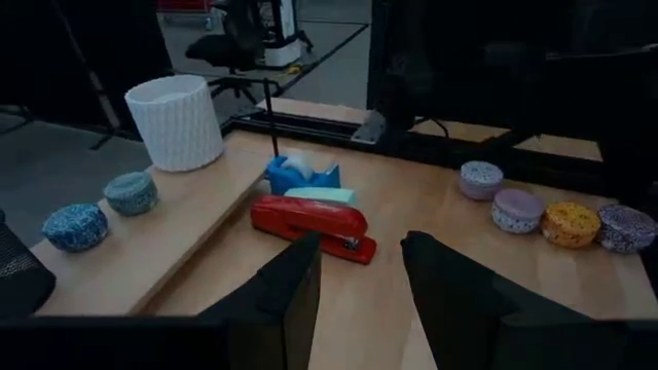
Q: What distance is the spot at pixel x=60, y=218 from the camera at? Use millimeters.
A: about 412 mm
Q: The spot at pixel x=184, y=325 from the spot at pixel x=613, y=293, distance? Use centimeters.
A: about 50.4 cm
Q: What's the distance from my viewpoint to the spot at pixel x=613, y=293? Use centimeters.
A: about 38.5 cm
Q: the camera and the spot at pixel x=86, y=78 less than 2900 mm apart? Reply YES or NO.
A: YES
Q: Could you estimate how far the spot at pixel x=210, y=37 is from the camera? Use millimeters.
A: about 2855 mm
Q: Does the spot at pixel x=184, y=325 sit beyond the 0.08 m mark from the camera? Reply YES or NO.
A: NO
